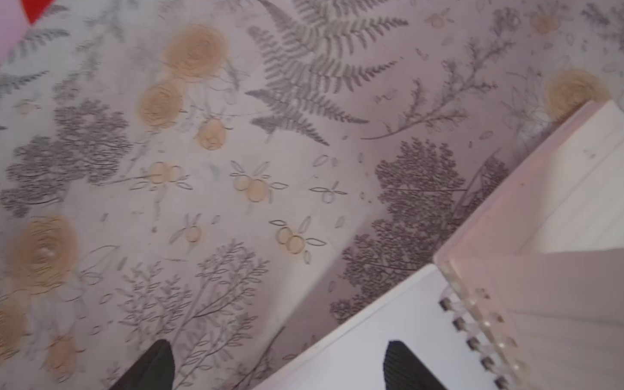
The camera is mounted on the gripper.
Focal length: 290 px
I'm trying to tell which is farther from the camera, the spot at (35, 264) or the spot at (242, 12).
the spot at (242, 12)
I'm trying to tell which is farther from the camera, the spot at (429, 91) or the spot at (371, 360).
the spot at (429, 91)
I'm trying to tell which is farther from the camera, the spot at (243, 7) or the spot at (53, 239).
the spot at (243, 7)
Tell me how far it is between the spot at (429, 91) and the spot at (53, 239). A rough figure will do.
0.23 m
What's the 3D distance the spot at (371, 360) to the spot at (242, 12)? A rough figure will do.
0.21 m
Is the spot at (271, 278) more distant from the camera than 0.2 m?
no
